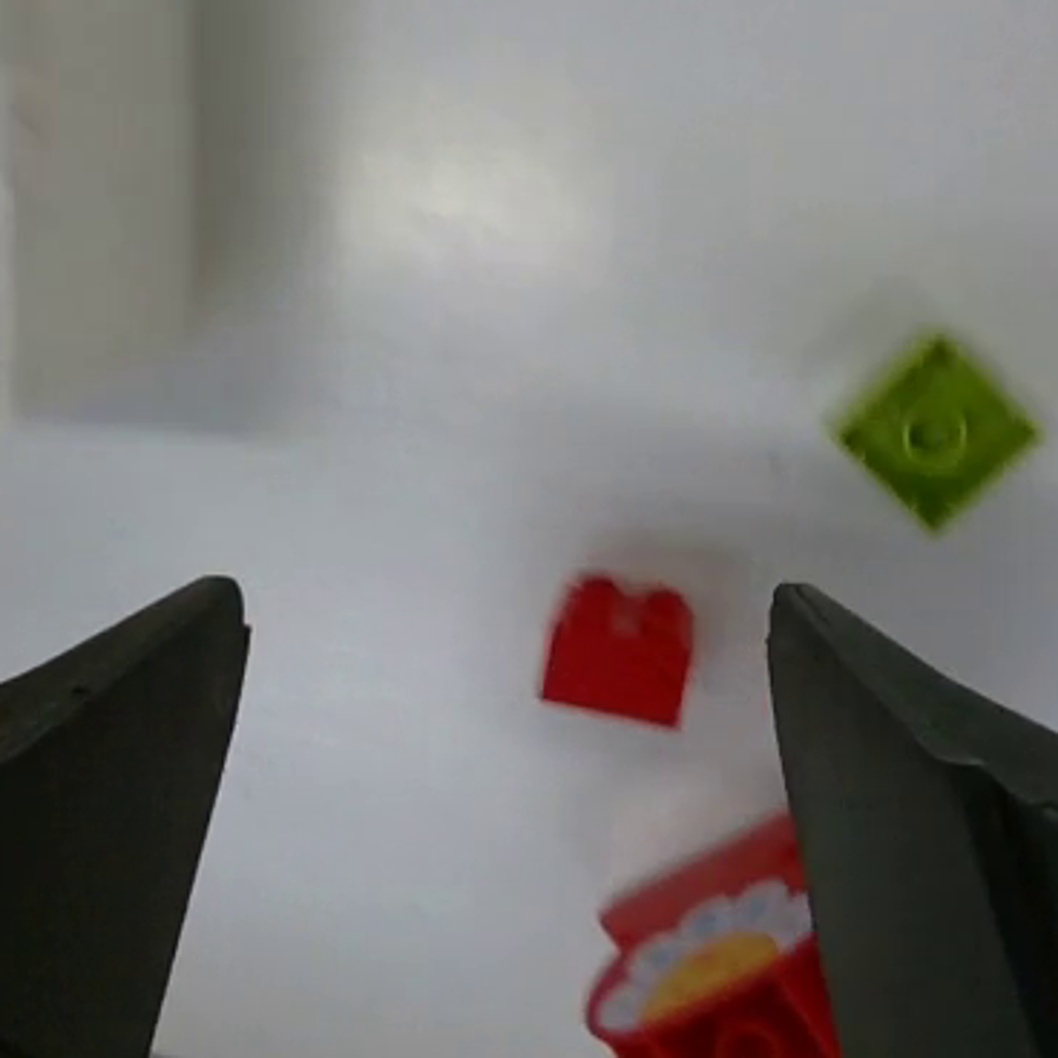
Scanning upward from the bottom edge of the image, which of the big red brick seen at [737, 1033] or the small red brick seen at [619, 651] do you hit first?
The big red brick.
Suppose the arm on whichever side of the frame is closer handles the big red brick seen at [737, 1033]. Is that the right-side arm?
Yes.
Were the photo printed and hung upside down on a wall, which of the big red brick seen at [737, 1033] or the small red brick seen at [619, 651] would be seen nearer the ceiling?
The big red brick.
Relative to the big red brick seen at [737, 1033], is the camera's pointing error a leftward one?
Yes.
